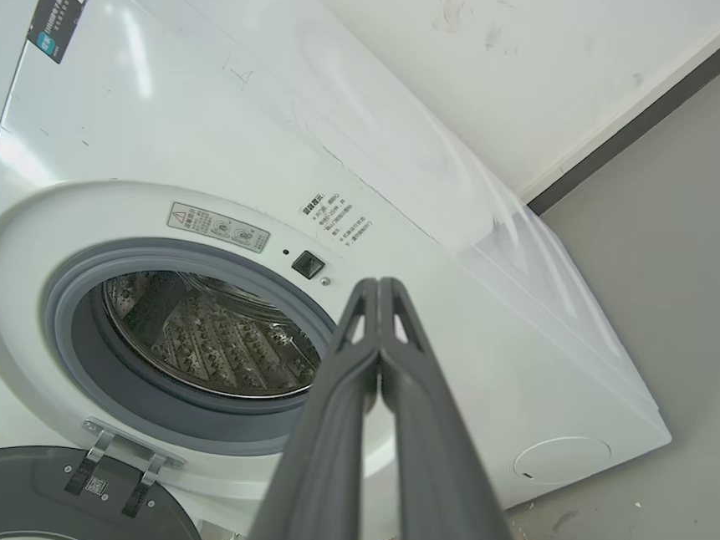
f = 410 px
<question>the depth at the spot at (478, 143)?
Options: 87.7 cm | 40.3 cm | 18.5 cm</question>
<answer>87.7 cm</answer>
<question>Is the spot at (681, 114) set back farther from the camera than the spot at (702, 210)?
Options: No | Yes</question>
<answer>Yes</answer>
<question>Please estimate how far the spot at (35, 104) lies from the spot at (576, 127).
Options: 43.2 cm | 88.7 cm | 21.1 cm | 10.3 cm</question>
<answer>88.7 cm</answer>
<question>Calculate the distance from the spot at (478, 143) to the spot at (702, 210).
Options: 22.9 cm | 42.5 cm | 12.3 cm | 79.0 cm</question>
<answer>42.5 cm</answer>
<question>Depth reading at the spot at (366, 68)?
Options: 58.3 cm | 97.9 cm</question>
<answer>58.3 cm</answer>
<question>Please determine whether the spot at (446, 40) is closer to the camera than the spot at (35, 104).
Options: Yes | No</question>
<answer>No</answer>
